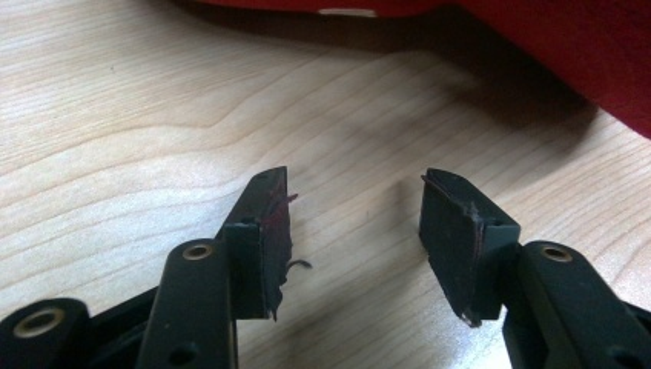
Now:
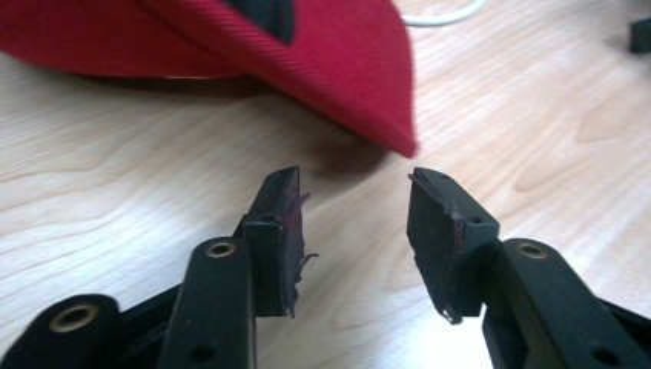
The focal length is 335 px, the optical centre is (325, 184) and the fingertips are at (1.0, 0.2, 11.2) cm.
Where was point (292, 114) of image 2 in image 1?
[451, 78]
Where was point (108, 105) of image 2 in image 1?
[229, 51]
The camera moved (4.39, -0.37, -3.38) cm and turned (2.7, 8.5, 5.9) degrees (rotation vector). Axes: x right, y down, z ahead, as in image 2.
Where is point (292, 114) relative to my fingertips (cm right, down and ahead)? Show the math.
In image 1: (451, 78)
Lens distortion: small
Without the rotation = (451, 78) rotated by (-2.7, -8.5, -5.9) degrees = (386, 90)
Disparity in x = 386 − 292 = 94 px
Pixels from centre = 386 − 325 = 61 px
Depth = (focal length × move right − pixels from centre × move ahead) / disparity = (335 × 4.39 − 61 × (-3.38)) / 94 = (1470.65 − (-206.18)) / 94 = 1676.83 / 94 = 17.8 cm
Right of the camera = (x − centre x) × depth / focal length = (292 − 325) × 17.8 / 335 = -1.8 cm
Down from the camera = (y − centre y) × depth / focal length = (114 − 184) × 17.8 / 335 = -3.7 cm
Offset = (right, down, depth) − fingertips = (-1.8, -3.7, 17.8) − (1.0, 0.2, 11.2) = (-2.8, -3.9, 6.6) cm
Between the fingers? no
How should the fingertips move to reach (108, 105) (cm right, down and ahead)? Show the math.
In image 1: (229, 51)
Lens distortion: small
Without the rotation = (229, 51) rotated by (-2.7, -8.5, -5.9) degrees = (161, 75)
Disparity in x = 161 − 108 = 53 px
Pixels from centre = 161 − 325 = -164 px
Depth = (focal length × move right − pixels from centre × move ahead) / disparity = (335 × 4.39 − (-164) × (-3.38)) / 53 = (1470.65 − 554.32) / 53 = 916.33 / 53 = 17.3 cm
Right of the camera ≈ -11.4 cm
Down from the camera ≈ -4.2 cm
Offset = (right, down, depth) − fingertips = (-11.4, -4.2, 17.3) − (1.0, 0.2, 11.2) = (-12.4, -4.4, 6.1) cm
Between the fingers? no
